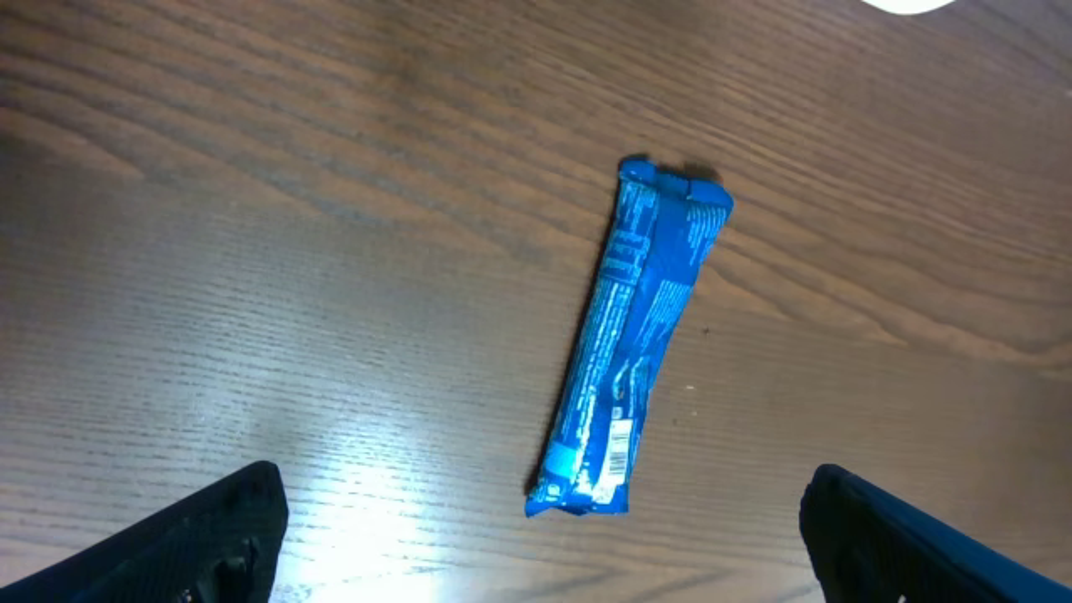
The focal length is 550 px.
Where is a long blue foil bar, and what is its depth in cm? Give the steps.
Location: (675, 208)
Edge pixels: (585, 513), (679, 176)
Size in the image = √((679 − 585)² + (513 − 176)²) = 350 px
Real size ≈ 18.8 cm
Distance from the camera = focal length × real size / size in the image = 550 × 18.8 / 350 = 29.5 cm
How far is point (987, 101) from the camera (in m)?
0.34
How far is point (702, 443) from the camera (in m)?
0.34
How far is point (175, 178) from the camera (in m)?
0.23
